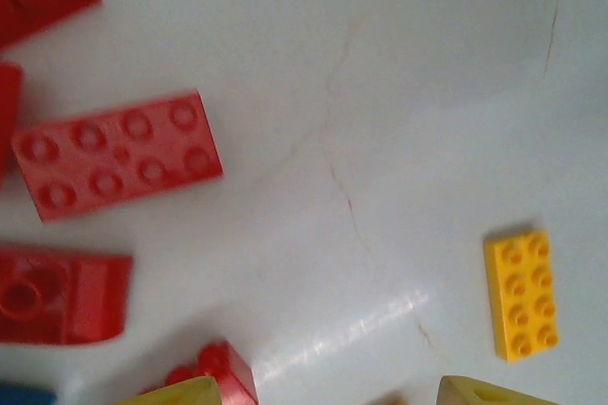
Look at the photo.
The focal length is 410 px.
Nudging the flat yellow brick at (x=522, y=293) so it sits nearer the image's vertical centre line means moving it which way, right or left?
left
If we cropped this photo down to only its right half, would the flat yellow brick at (x=522, y=293) still be in it?
yes
